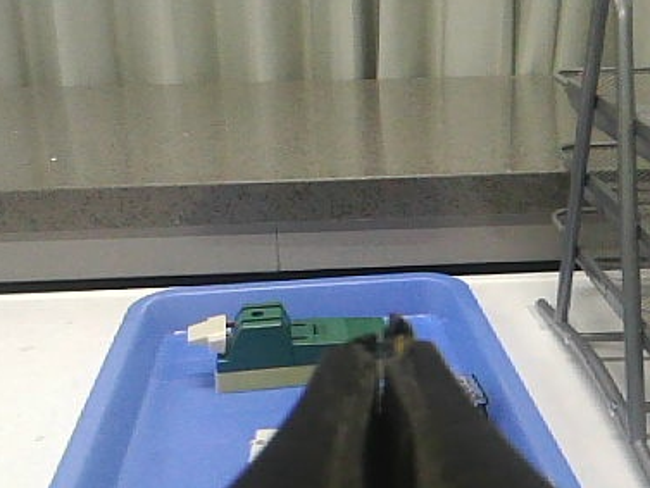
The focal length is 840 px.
Of the spot at pixel <99, 180> and the spot at pixel <269, 449>, which sits deeper in the scene? Answer: My answer is the spot at pixel <99, 180>.
is the spot at pixel <9, 350> further away than 100 centimeters from cam
Yes or no? Answer: no
camera to the spot at pixel <6, 447> distance pls Answer: I'd say 54 centimeters.
Who's closer to the camera, the spot at pixel <645, 442> or the spot at pixel <443, 50>? Answer: It looks like the spot at pixel <645, 442> is nearer.
What's the camera depth reading for the spot at pixel <109, 45>? Answer: I'd estimate 131 centimeters.
Checking: how far is the spot at pixel <6, 447> from the spot at pixel <99, 180>? Answer: About 29 centimeters apart.
